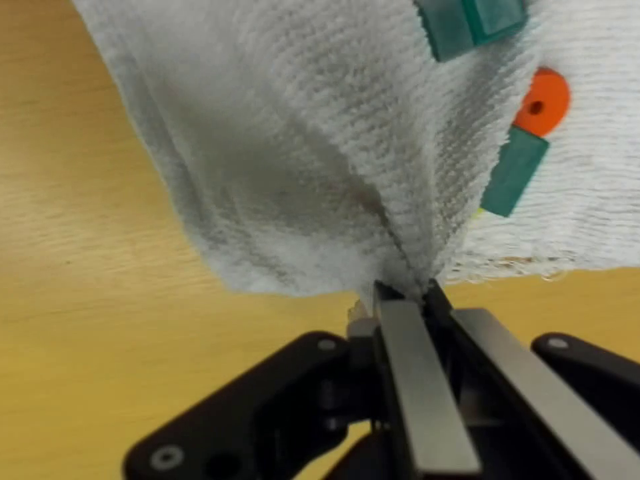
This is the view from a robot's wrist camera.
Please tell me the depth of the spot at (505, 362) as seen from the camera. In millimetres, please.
about 109 mm
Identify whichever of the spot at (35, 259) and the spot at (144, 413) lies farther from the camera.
the spot at (144, 413)
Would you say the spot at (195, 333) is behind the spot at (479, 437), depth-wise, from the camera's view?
yep
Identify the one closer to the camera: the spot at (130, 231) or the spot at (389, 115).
the spot at (389, 115)
